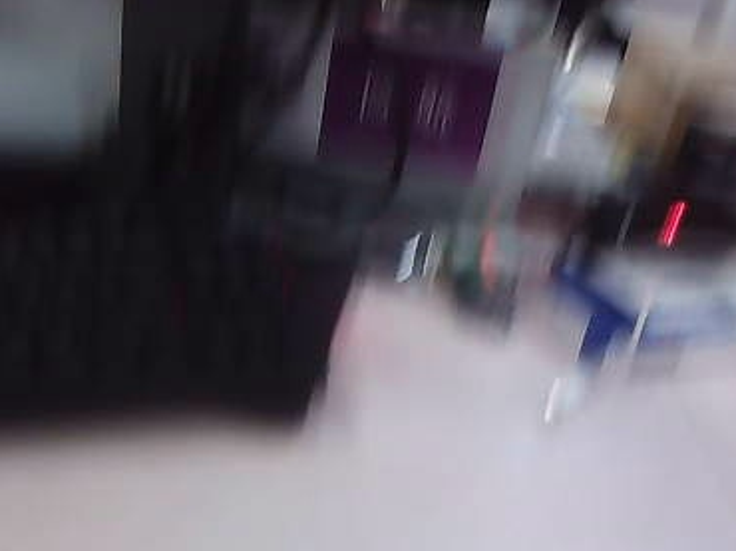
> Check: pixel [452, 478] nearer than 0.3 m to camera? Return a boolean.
False
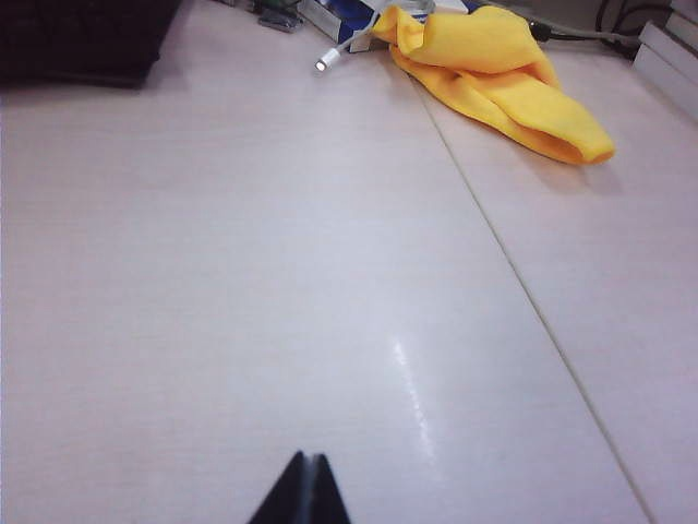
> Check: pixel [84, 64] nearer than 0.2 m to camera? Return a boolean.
False
